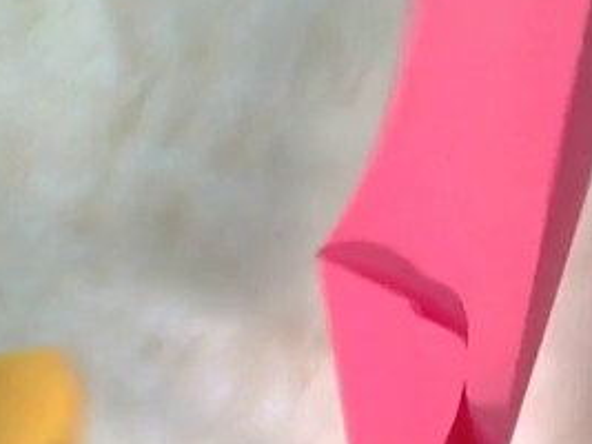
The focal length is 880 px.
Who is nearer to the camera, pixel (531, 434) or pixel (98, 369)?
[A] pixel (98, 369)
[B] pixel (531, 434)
[B]
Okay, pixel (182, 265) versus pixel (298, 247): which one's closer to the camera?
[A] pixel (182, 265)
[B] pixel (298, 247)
[B]
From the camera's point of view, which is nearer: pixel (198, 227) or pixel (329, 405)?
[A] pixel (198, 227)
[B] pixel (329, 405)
[B]
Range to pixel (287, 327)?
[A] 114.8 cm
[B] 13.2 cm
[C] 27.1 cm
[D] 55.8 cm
[C]
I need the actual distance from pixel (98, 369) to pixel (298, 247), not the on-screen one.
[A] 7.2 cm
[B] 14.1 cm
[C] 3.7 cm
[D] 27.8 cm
[B]
